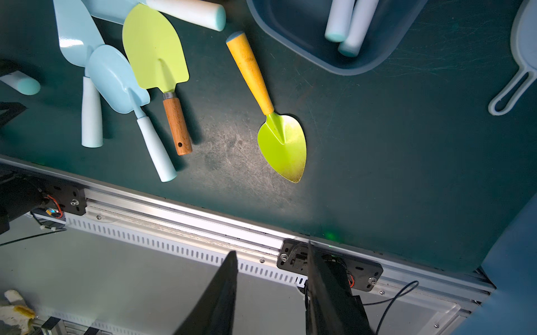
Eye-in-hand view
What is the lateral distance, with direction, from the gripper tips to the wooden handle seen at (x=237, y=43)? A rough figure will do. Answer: 4 cm left
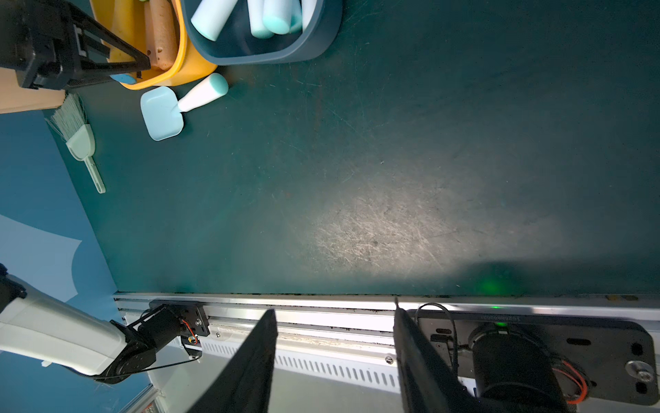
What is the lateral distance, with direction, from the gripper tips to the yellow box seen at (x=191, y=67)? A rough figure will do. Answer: 17 cm left
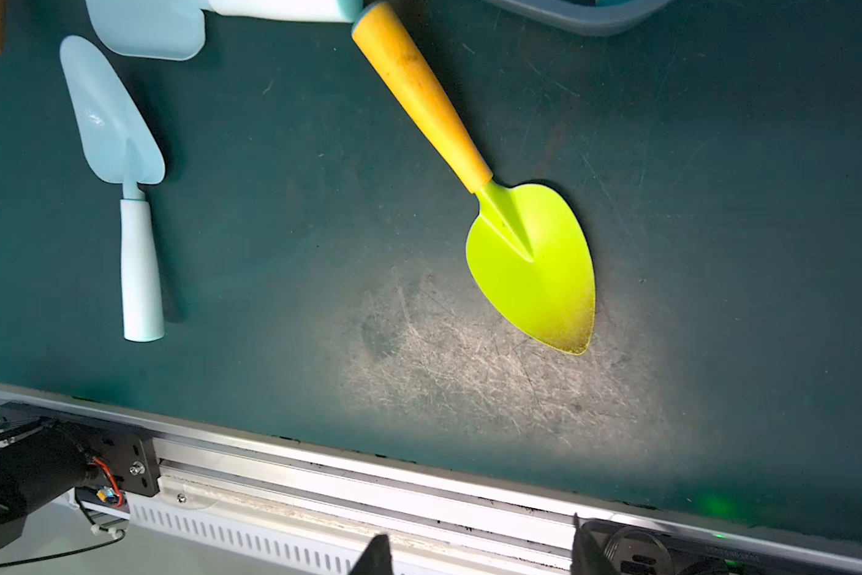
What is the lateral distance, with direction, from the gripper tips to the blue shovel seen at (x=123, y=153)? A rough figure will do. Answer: 27 cm left
